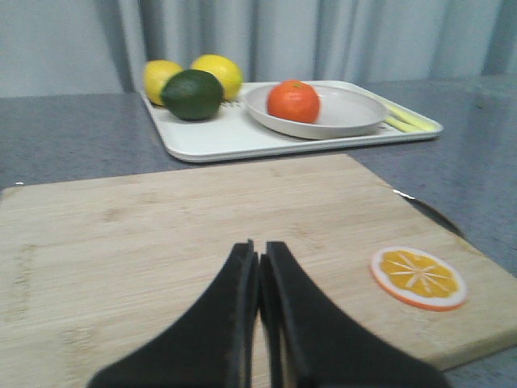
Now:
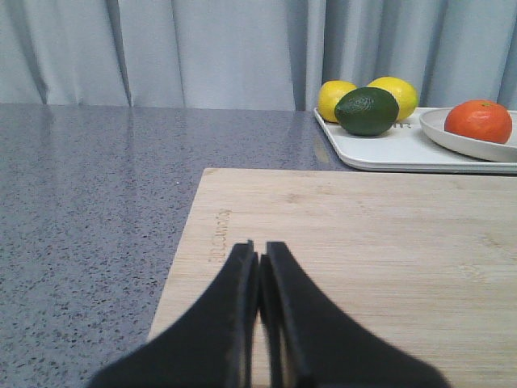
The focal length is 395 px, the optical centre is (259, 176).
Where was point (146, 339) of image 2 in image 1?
out of view
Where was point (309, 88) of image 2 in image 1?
[134, 66]
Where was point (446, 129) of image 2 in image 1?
[267, 111]
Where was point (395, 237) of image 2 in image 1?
[216, 244]
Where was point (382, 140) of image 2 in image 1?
[211, 124]
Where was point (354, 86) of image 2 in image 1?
[178, 67]
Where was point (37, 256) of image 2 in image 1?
out of view
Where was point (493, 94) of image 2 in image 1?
[309, 66]
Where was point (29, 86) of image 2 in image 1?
out of view
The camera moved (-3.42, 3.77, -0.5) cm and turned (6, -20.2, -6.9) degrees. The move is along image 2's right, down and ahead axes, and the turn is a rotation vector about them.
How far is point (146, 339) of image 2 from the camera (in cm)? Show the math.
Match in image 1: out of view, so can't triangulate
Depth ~ 20.5 cm
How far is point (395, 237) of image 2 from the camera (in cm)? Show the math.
Match in image 1: (216, 244)
Lens distortion: small
Without the rotation = (216, 244) rotated by (-6, 20.2, 6.9) degrees = (347, 292)
Disparity in y = 292 - 237 = 55 px
Pixels from centre = 292 - 176 = 116 px
Depth = (focal length * move down - pixels from centre * move ahead) / disparity = (395 * 3.77 - 116 * (-0.5)) / 55 = (1489.15 - (-58)) / 55 = 1547.15 / 55 = 28.1 cm
